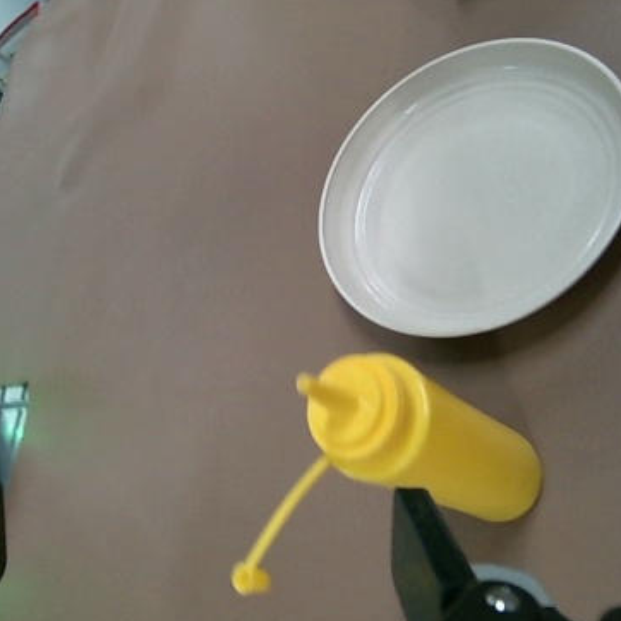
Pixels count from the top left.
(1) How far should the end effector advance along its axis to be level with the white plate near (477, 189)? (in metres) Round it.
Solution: 0.26
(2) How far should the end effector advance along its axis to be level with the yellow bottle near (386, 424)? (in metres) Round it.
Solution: 0.07
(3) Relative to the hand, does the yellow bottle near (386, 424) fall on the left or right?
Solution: right
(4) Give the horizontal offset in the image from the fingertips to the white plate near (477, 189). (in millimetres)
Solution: right: 157
